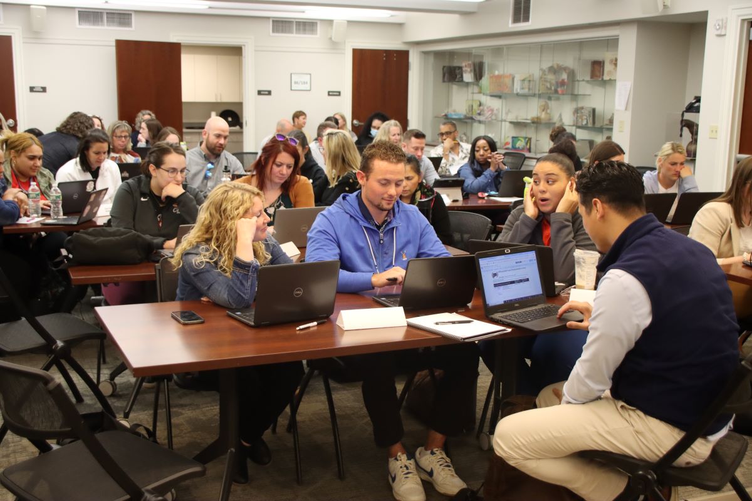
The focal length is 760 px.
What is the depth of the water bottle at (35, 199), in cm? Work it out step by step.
Endpoints: (32, 178), (36, 216)
Physical size ≈ 25.1 cm
Size in the image = √((36 - 32)² + (216 - 178)²) = 38 px
Distance = focal length × physical size / size in the image = 760 × 25.1 / 38 = 502.0 cm
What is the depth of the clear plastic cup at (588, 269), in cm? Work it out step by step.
Endpoints: (587, 250), (587, 289)
Physical size ≈ 16.2 cm
Size in the image = 289 - 250 = 39 px
Distance = focal length × physical size / size in the image = 760 × 16.2 / 39 = 315.7 cm
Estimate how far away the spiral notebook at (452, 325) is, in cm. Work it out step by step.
Endpoints: (406, 319), (510, 330)
Physical size ≈ 36.1 cm
Size in the image = √((510 - 406)² + (330 - 319)²) = 105 px
Distance = focal length × physical size / size in the image = 760 × 36.1 / 105 = 261.3 cm
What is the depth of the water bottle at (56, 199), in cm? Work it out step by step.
Endpoints: (54, 183), (56, 218)
Physical size ≈ 23.0 cm
Size in the image = √((56 - 54)² + (218 - 183)²) = 35 px
Distance = focal length × physical size / size in the image = 760 × 23.0 / 35 = 499.4 cm
